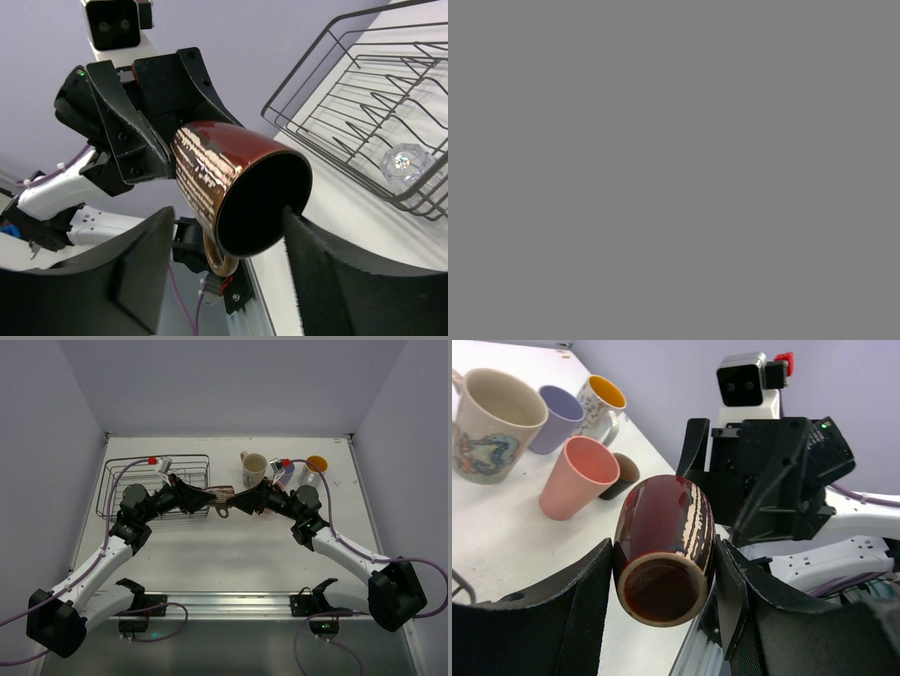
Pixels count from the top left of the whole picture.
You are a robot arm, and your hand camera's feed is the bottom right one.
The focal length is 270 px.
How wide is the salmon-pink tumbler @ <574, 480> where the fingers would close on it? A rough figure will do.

8 cm

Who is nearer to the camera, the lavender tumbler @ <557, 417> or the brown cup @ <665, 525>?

the brown cup

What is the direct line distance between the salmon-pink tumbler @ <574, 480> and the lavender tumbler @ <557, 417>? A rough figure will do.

13 cm

